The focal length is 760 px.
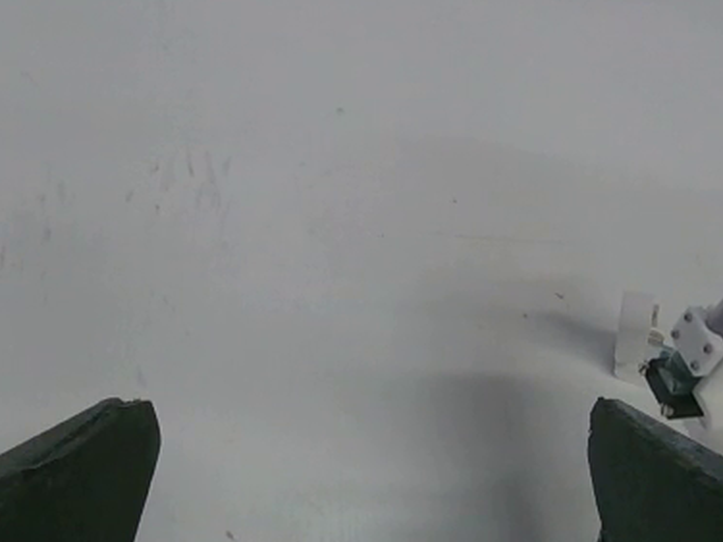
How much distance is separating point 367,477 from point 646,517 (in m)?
0.289

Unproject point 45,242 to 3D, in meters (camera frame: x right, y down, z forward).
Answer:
(-0.168, -0.015, 0.403)

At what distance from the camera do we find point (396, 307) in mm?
432

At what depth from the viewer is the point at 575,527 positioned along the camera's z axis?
40.6cm

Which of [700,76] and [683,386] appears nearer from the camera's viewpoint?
[683,386]

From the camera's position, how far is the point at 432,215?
1.507 ft

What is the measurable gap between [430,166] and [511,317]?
10.5 centimetres

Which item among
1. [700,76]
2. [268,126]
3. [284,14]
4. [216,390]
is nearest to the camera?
[216,390]

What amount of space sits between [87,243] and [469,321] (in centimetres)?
21.6

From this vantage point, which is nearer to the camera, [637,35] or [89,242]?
[89,242]

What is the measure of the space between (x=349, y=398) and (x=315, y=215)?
0.109 m

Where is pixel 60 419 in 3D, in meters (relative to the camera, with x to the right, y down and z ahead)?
(-0.149, 0.074, 0.371)

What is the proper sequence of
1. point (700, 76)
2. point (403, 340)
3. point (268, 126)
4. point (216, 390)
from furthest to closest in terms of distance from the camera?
point (700, 76) > point (268, 126) > point (403, 340) > point (216, 390)

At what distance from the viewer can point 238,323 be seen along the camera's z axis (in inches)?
16.09

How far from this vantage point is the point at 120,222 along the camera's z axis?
41.6 cm

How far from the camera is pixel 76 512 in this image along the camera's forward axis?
0.111 metres

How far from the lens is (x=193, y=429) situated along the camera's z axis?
382 millimetres

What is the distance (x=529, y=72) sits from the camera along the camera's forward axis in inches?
20.33

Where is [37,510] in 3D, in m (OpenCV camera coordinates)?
(-0.043, 0.032, 0.099)

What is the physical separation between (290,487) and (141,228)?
0.162 m

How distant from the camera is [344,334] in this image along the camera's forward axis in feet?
1.375

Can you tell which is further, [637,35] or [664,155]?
[637,35]

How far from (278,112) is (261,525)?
24.0cm
